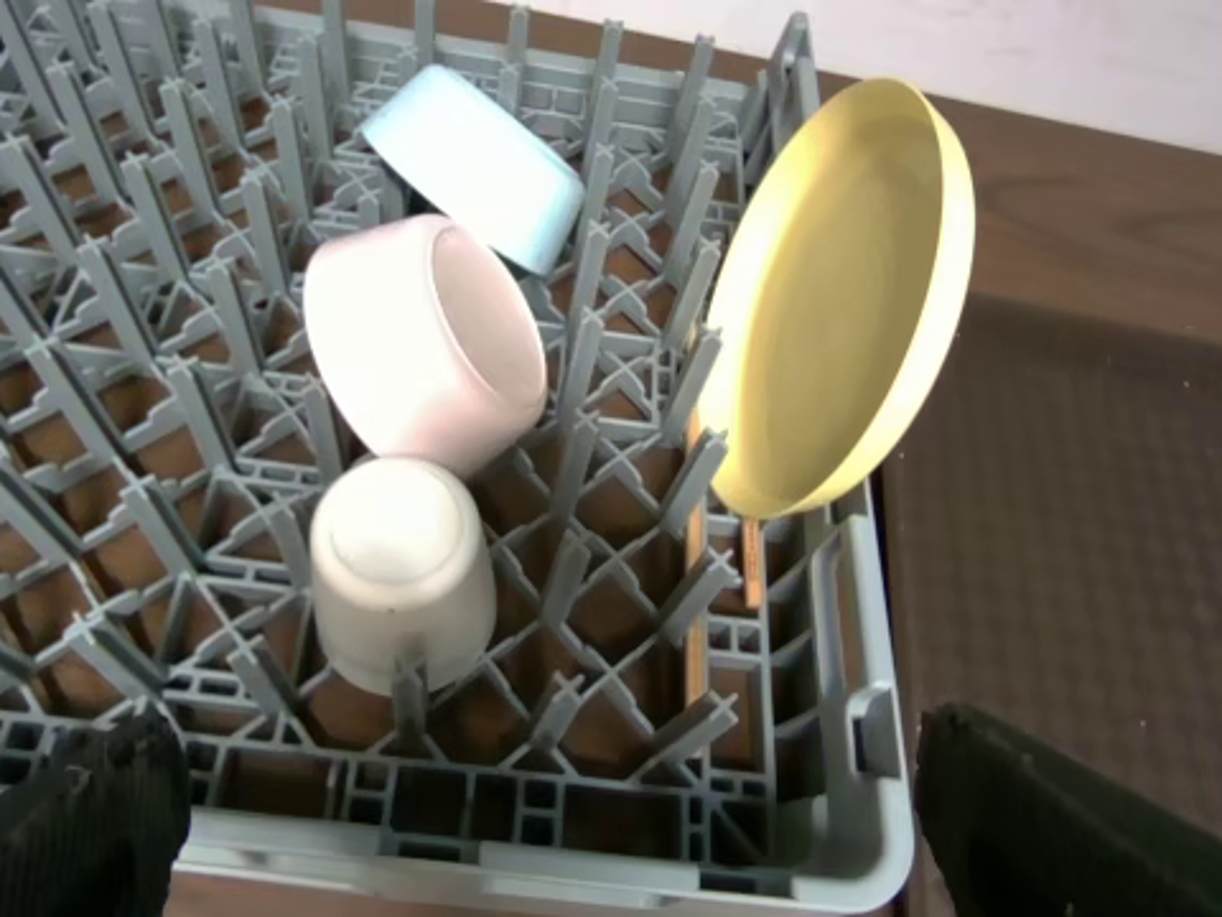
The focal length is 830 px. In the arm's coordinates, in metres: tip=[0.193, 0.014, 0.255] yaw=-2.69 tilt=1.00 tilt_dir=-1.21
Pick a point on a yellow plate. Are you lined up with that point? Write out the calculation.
Yellow plate: at (838, 291)
Spot straight below the gripper: (458, 869)
Offset right in the image ≈ 0.153 m
Offset up in the image ≈ 0.229 m
Image right, in the arm's axes = (cos(yaw), sin(yaw)) = (cos(-2.69), sin(-2.69)) = (-0.900, -0.436)
Image up, in the arm's axes = (-sin(yaw), cos(yaw)) = (0.436, -0.900)
Move = offset right * image right + offset up * image up = 0.153 * (-0.900, -0.436) + 0.229 * (0.436, -0.900) = (-0.038, -0.273) m
Target = tip + move = (0.193, 0.014) + (-0.038, -0.273) = (0.155, -0.259) m
Length of the move = sqrt((-0.038)^2 + (-0.273)^2) = 0.276 m
Lined up (within 0.02 m)? 0.276 >= 0.02, so no
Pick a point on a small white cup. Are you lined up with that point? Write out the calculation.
Small white cup: at (454, 143)
Spot straight below the gripper: (458, 869)
Offset right in the image ≈ -0.019 m
Offset up in the image ≈ 0.291 m
Image right, in the arm's axes = (cos(yaw), sin(yaw)) = (cos(-2.69), sin(-2.69)) = (-0.900, -0.436)
Image up, in the arm's axes = (-sin(yaw), cos(yaw)) = (0.436, -0.900)
Move = offset right * image right + offset up * image up = -0.019 * (-0.900, -0.436) + 0.291 * (0.436, -0.900) = (0.144, -0.254) m
Target = tip + move = (0.193, 0.014) + (0.144, -0.254) = (0.337, -0.240) m
Length of the move = sqrt(0.144^2 + (-0.254)^2) = 0.292 m
Lined up (within 0.02 m)? 0.292 >= 0.02, so no
